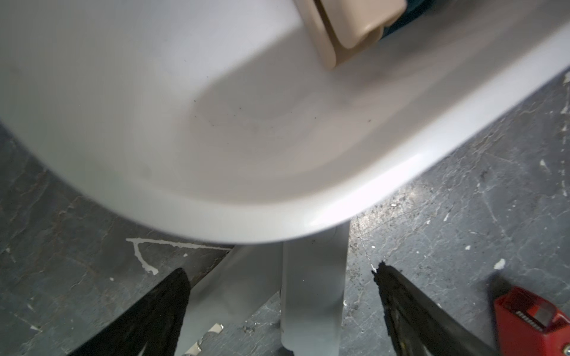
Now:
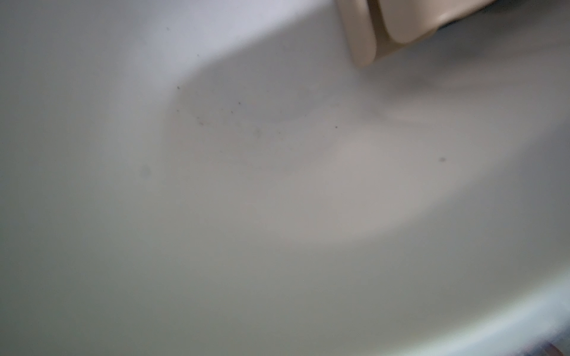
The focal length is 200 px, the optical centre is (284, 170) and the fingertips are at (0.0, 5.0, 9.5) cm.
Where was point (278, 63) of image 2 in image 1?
[268, 75]
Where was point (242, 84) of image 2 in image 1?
[243, 95]
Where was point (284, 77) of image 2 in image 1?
[273, 86]
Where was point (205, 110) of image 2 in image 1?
[218, 118]
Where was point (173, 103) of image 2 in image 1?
[191, 112]
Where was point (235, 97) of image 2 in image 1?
[238, 104]
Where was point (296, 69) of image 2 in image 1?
[281, 78]
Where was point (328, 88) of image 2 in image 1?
[308, 90]
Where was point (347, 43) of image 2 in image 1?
[318, 55]
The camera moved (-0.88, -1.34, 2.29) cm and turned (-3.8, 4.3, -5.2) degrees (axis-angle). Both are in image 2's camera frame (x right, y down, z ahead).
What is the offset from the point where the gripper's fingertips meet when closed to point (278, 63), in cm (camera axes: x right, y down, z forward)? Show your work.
Same point in image 1: (268, 75)
Lens distortion: small
With the camera's turn undone = (268, 75) rotated by (3.8, -4.3, 5.2) degrees = (262, 56)
Shift in x = 262 - 278 = -16 px
Pixels from centre = 262 - 284 = -22 px
Depth = (focal length × move right - pixels from centre × move ahead) / shift = (200 × (-0.88) - (-22) × 2.29) / (-16) = (-176 - (-50.38)) / (-16) = -125.62 / (-16) = 7.9 cm
Right of the camera ≈ -0.2 cm
Down from the camera ≈ -4.0 cm
Offset = (right, down, depth) - fingertips = (-0.2, -4.0, 7.9) - (0.0, 5.0, 9.5) = (-0.2, -9.0, -1.6) cm
If I closed now, would that point be between the fingertips? no
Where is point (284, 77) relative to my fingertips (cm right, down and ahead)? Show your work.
Same point in image 1: (273, 86)
Lens distortion: small
With the camera's turn undone = (273, 86) rotated by (3.8, -4.3, 5.2) degrees = (266, 68)
Shift in x = 266 - 284 = -18 px
Pixels from centre = 266 - 284 = -18 px
Depth = (focal length × move right - pixels from centre × move ahead) / shift = (200 × (-0.88) - (-18) × 2.29) / (-18) = (-176 - (-41.22)) / (-18) = -134.78 / (-18) = 7.5 cm
Right of the camera ≈ 0.0 cm
Down from the camera ≈ -3.3 cm
Offset = (right, down, depth) - fingertips = (0.0, -3.3, 7.5) - (0.0, 5.0, 9.5) = (0.0, -8.3, -2.0) cm
If I closed now, would that point be between the fingertips? no
